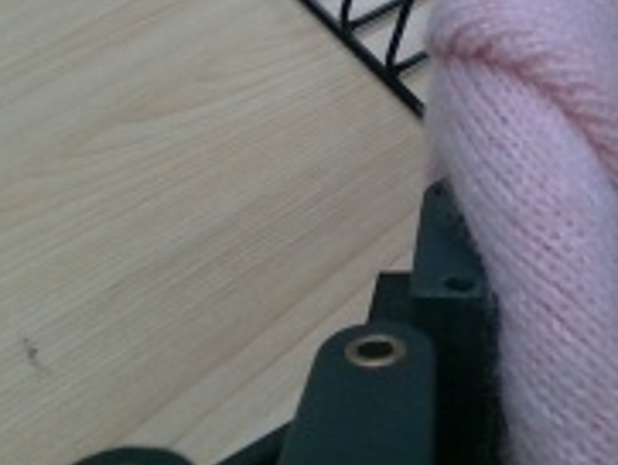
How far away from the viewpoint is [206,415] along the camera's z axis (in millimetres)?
221

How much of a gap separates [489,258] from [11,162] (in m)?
0.237

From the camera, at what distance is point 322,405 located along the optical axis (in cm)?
6.7

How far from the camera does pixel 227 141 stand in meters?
0.273

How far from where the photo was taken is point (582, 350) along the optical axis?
0.074m

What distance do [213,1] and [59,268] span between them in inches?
4.99

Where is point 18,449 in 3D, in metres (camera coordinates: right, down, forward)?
(-0.077, 0.059, 0.227)

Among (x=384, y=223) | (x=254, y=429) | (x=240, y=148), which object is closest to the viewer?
(x=254, y=429)

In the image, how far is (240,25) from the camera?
0.305 m

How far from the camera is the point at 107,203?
0.877ft

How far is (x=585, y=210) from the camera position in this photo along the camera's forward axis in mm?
80

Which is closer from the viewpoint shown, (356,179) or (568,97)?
(568,97)

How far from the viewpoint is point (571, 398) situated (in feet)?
0.241

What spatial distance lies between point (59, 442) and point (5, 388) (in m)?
0.026

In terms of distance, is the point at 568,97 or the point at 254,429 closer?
the point at 568,97

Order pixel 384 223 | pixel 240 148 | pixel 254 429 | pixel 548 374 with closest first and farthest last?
pixel 548 374 < pixel 254 429 < pixel 384 223 < pixel 240 148

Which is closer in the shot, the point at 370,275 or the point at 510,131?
the point at 510,131

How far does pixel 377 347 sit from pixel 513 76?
0.122 ft

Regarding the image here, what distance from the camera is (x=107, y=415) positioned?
0.227 meters

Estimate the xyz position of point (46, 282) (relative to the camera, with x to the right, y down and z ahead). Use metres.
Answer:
(-0.080, 0.015, 0.255)

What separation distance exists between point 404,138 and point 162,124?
8.8cm

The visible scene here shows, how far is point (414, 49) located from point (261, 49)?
6.0cm

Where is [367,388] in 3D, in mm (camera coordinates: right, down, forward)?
(5, 14, 68)
